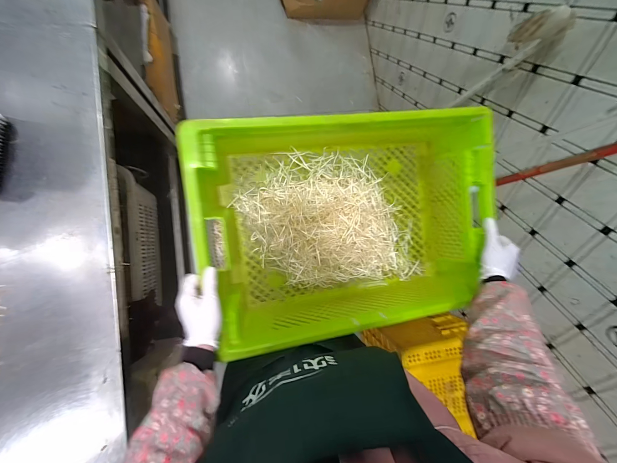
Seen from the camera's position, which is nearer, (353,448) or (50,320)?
(353,448)

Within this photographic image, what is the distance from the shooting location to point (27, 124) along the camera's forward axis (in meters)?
0.479

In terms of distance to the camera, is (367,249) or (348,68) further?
(348,68)

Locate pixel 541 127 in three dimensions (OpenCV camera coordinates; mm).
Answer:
(608, -271, 685)

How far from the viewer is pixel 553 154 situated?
0.664 meters

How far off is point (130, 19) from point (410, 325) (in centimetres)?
148.2

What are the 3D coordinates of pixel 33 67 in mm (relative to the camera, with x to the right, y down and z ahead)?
(-512, -305, 489)

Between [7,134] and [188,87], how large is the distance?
968 millimetres

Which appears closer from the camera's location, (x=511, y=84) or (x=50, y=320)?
(x=50, y=320)

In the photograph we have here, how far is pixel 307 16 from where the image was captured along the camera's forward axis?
1.435 meters

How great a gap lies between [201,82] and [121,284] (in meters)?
1.163

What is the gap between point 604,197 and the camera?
58.4 cm

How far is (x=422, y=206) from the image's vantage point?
2.304ft

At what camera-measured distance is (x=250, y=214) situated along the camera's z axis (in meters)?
0.577

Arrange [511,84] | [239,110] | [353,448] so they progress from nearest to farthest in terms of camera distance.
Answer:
[353,448] < [511,84] < [239,110]

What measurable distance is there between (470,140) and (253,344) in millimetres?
617

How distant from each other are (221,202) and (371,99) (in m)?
1.223

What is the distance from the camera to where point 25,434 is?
0.469 meters

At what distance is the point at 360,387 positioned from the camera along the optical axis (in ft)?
0.956

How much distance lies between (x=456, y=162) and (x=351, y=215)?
26.9 centimetres

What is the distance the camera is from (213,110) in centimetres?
134.3

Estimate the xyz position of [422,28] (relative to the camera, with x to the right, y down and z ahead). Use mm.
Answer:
(458, -819, 1061)

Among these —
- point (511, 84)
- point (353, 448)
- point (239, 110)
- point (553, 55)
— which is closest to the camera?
point (353, 448)
